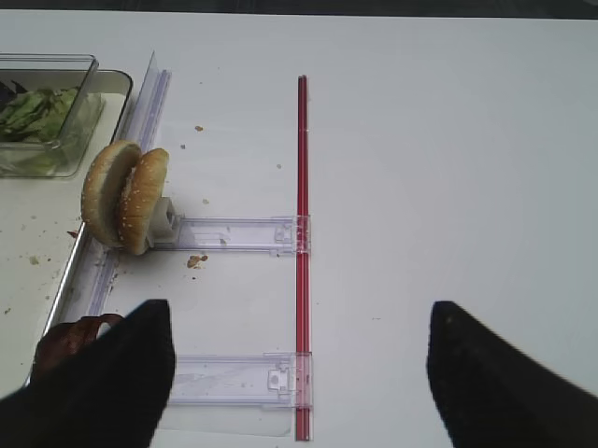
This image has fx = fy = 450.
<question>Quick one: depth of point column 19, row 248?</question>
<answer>Roughly 16 in.</answer>
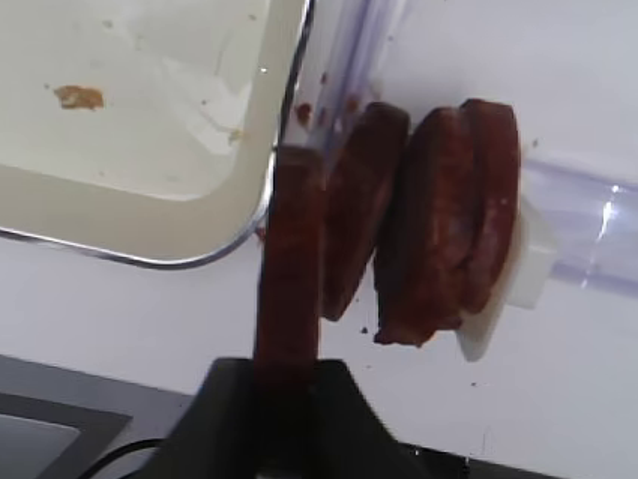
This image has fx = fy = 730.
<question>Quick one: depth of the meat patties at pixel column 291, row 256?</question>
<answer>Roughly 4 in.</answer>
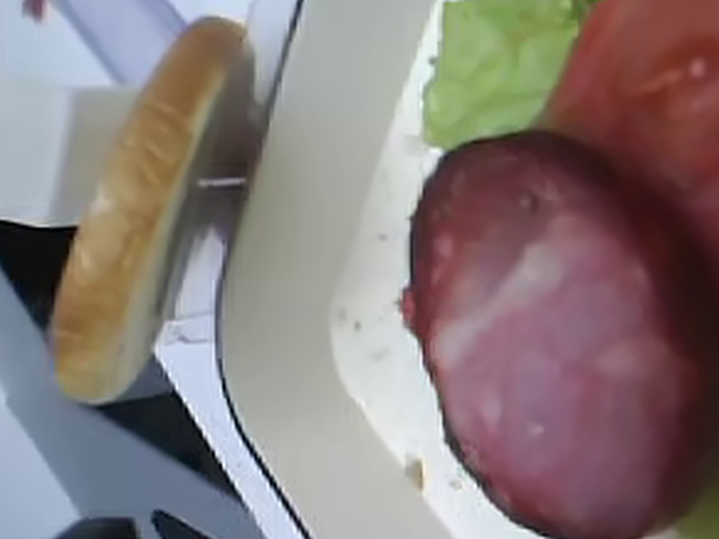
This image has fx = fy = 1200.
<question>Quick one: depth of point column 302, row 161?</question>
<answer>Roughly 10 in.</answer>
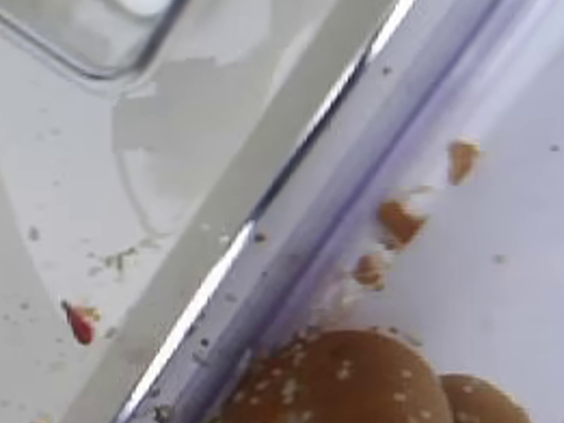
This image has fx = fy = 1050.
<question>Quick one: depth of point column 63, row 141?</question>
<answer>Roughly 9 in.</answer>
